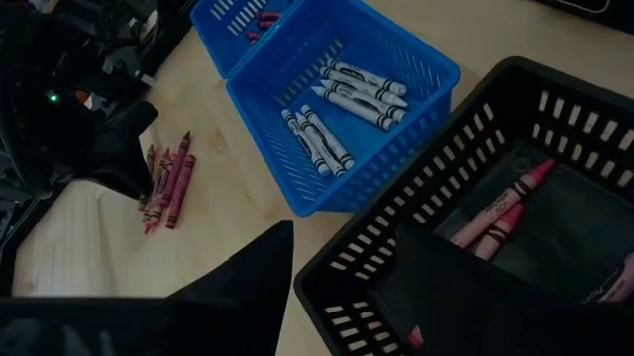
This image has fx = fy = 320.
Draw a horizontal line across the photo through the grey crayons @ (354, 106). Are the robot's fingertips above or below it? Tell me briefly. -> In the photo, the robot's fingertips are below the grey crayons @ (354, 106).
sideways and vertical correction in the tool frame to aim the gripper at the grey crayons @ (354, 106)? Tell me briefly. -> You'd move 1.6 cm right and 2.6 cm up.
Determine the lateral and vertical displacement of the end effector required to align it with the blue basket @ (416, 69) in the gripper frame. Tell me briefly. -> Move 4.8 cm right and 5.3 cm up.
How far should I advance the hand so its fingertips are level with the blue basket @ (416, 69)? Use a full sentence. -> Only counting the approach direction, the blue basket @ (416, 69) is forward of the fingertip plane by 10.7 cm.
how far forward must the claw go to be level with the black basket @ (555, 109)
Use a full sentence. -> The remaining forward travel before the fingers are even with the black basket @ (555, 109) is 4.8 cm.
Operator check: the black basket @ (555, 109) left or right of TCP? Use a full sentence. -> Compared with the jaws, the black basket @ (555, 109) is off to the right.
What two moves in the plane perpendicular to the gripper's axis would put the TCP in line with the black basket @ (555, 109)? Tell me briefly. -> The gripper should go 9.5 cm right and 3.7 cm up.
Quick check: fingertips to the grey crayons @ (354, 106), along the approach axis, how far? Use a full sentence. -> The approach depth from the fingertips to the grey crayons @ (354, 106) is about 15.0 cm.
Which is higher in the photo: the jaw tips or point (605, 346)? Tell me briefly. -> The jaw tips are higher in the photo.
